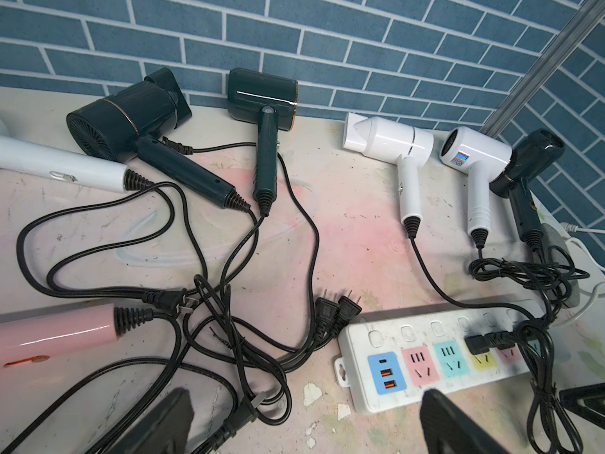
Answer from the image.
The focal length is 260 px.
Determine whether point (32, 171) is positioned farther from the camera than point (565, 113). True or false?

False

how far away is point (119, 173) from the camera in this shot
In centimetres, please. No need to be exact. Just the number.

31

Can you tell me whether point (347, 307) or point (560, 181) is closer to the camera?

point (347, 307)

